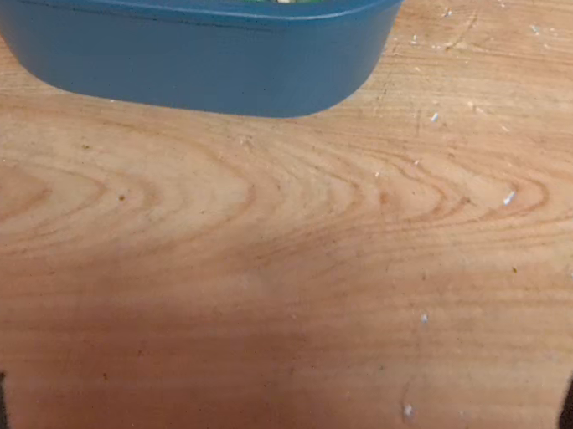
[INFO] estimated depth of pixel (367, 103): 205 mm
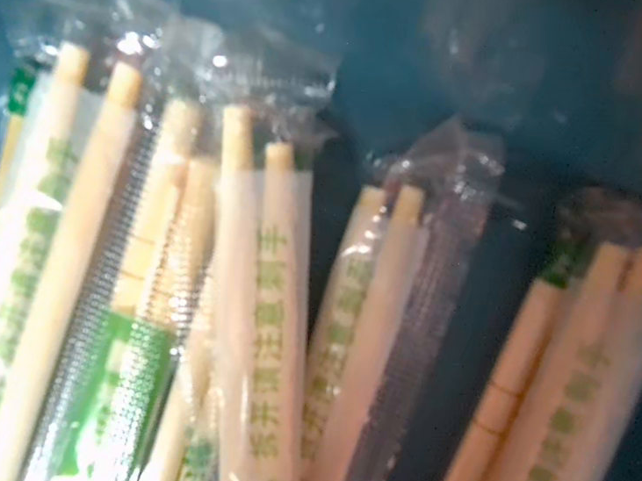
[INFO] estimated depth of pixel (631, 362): 88 mm
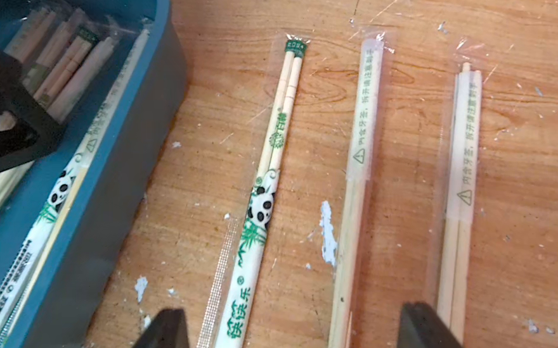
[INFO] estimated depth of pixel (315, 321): 204 mm
